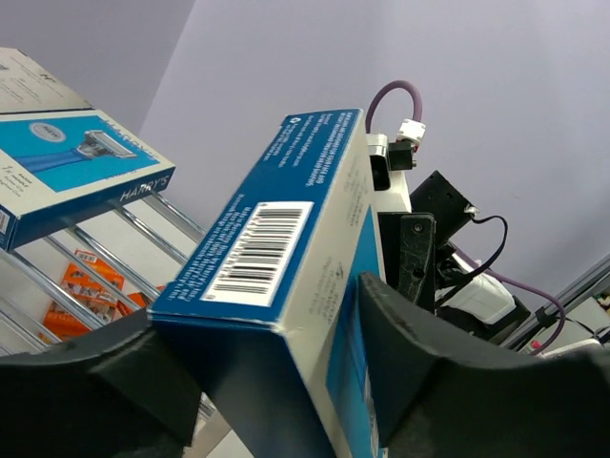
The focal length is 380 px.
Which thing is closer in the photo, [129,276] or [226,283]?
[226,283]

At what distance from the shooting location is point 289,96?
2.832 ft

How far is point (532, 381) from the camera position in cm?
4.0

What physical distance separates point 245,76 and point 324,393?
884 mm

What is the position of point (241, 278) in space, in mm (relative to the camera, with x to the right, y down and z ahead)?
(-15, 11, 93)

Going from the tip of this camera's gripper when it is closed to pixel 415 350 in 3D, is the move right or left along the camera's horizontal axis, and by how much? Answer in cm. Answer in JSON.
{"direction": "right", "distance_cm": 2.7}

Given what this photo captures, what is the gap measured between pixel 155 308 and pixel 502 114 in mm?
843

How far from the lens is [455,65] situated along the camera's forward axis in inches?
29.71

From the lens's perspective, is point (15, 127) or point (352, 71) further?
point (352, 71)

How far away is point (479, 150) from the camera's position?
790 mm

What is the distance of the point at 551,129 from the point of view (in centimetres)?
74.3

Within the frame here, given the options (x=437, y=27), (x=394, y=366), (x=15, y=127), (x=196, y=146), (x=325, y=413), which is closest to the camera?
(x=394, y=366)

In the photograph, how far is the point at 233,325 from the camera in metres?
0.08

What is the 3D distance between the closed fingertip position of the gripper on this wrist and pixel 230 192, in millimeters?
862

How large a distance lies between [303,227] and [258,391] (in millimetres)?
46

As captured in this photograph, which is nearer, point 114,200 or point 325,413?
point 325,413

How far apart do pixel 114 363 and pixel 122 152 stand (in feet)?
1.22

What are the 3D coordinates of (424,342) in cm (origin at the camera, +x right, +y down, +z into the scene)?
(2.5, 2.3, 7.8)

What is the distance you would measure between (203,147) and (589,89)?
2.767 feet

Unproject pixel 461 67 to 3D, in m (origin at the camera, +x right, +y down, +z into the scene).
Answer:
(0.322, -0.336, 0.753)

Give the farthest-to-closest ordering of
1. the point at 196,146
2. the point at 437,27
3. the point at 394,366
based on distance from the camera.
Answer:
1. the point at 196,146
2. the point at 437,27
3. the point at 394,366

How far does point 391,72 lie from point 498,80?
0.21 m

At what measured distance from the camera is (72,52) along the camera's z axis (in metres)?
0.66

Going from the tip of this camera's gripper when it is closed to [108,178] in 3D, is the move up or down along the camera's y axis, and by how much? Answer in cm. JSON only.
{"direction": "up", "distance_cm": 6.7}

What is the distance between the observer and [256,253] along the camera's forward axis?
99 mm

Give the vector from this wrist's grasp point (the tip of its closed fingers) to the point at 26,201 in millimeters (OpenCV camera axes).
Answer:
(-196, -40, 120)

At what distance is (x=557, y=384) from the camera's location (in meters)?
0.04
